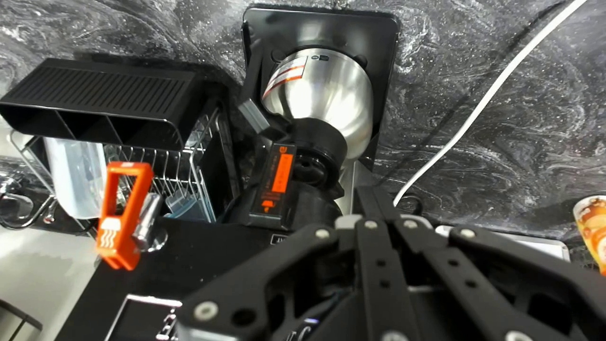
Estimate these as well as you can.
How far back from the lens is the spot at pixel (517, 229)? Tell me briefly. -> Close to 772 millimetres.
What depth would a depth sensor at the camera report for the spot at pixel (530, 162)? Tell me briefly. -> Roughly 626 millimetres.
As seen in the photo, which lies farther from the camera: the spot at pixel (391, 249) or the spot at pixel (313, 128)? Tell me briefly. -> The spot at pixel (313, 128) is the more distant one.
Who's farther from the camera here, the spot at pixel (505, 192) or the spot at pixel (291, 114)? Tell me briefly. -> The spot at pixel (505, 192) is further.
